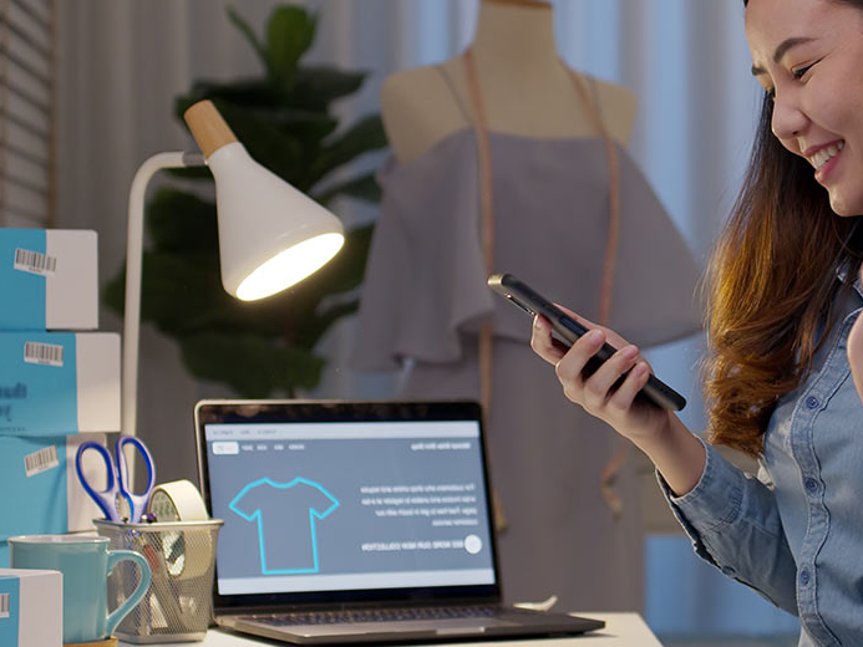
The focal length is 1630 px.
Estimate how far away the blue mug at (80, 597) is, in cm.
132.9
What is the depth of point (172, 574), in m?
1.473
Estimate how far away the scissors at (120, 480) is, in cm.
149.1
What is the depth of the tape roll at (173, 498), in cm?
152.7
